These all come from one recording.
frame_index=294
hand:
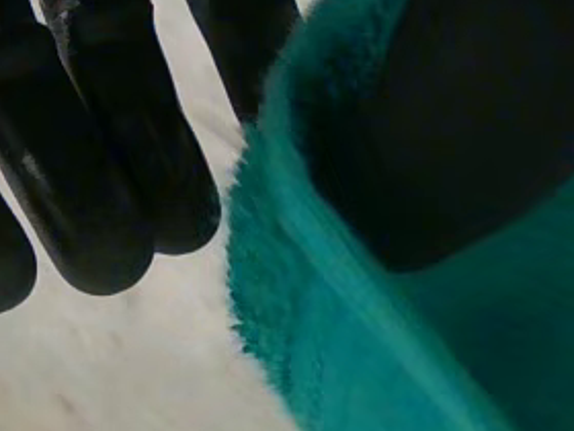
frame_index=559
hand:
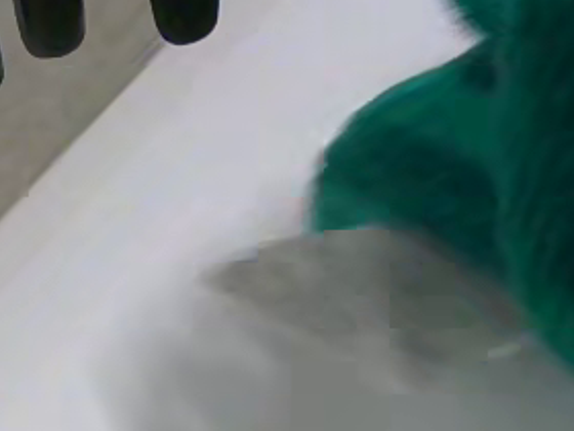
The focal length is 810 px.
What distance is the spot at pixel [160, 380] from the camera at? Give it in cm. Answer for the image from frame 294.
60.8
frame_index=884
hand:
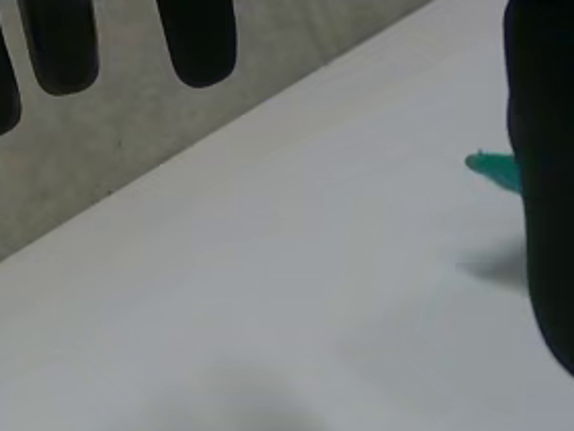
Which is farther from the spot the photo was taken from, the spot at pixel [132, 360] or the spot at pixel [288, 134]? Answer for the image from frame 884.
spot at pixel [288, 134]
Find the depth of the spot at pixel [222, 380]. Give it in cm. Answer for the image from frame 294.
60.3
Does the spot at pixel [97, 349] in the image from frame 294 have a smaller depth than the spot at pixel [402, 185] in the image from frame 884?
Nope.
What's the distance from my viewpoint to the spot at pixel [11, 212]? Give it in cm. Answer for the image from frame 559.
55.3
